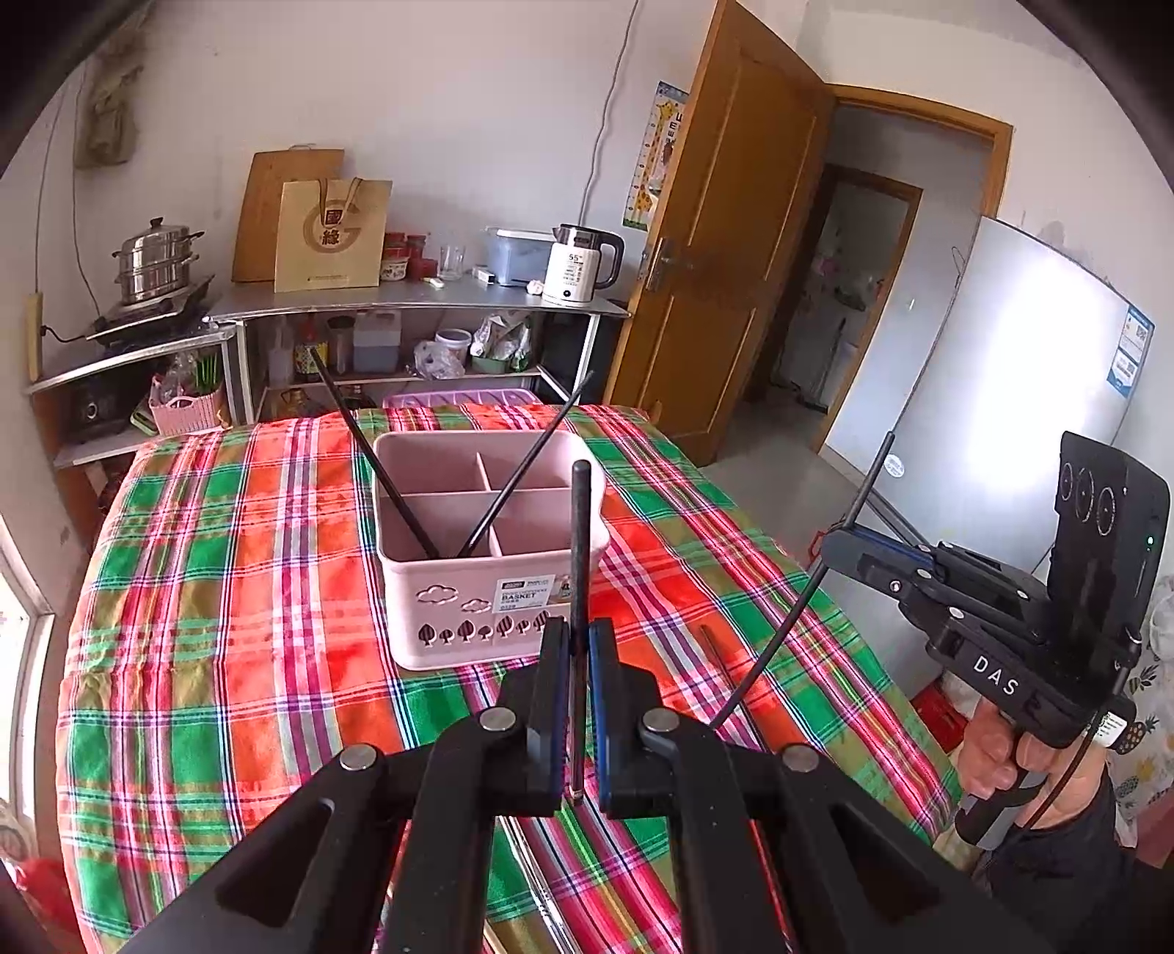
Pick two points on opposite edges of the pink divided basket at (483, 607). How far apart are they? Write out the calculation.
Actual size ≈ 16.8 cm
Edges: (486, 432), (499, 659)
Apparent size = √((499 - 486)² + (659 - 432)²) = 227 px
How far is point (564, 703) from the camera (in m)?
0.088
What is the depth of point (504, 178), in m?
1.217
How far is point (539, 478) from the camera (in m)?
0.341
